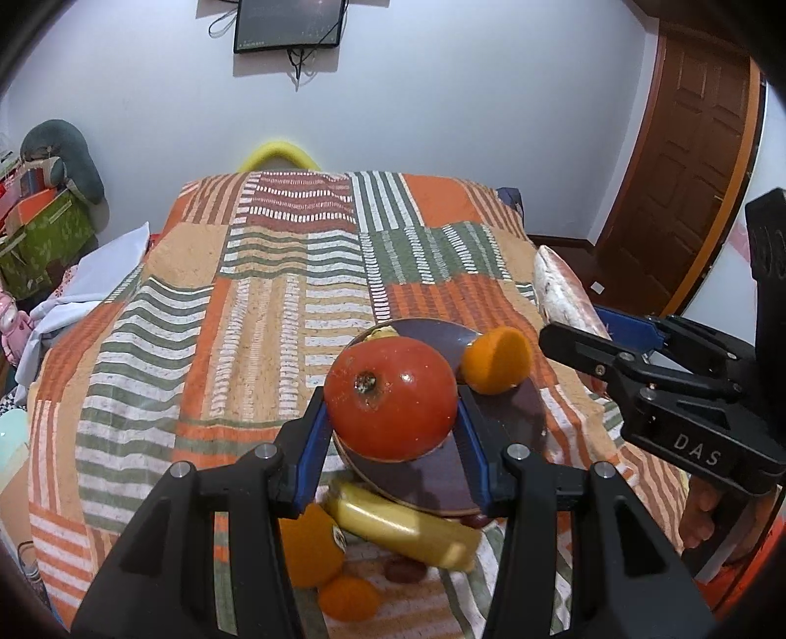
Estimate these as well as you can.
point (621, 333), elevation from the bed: 14.5 cm
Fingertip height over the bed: 11.0 cm
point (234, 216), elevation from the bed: 1.9 cm
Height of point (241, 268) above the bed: 0.0 cm
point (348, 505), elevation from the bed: 2.5 cm
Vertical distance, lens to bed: 22.5 cm
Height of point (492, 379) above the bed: 3.6 cm
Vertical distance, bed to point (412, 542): 2.5 cm
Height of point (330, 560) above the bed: 3.6 cm
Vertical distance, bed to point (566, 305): 15.2 cm
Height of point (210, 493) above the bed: 14.2 cm
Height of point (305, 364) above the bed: 0.0 cm
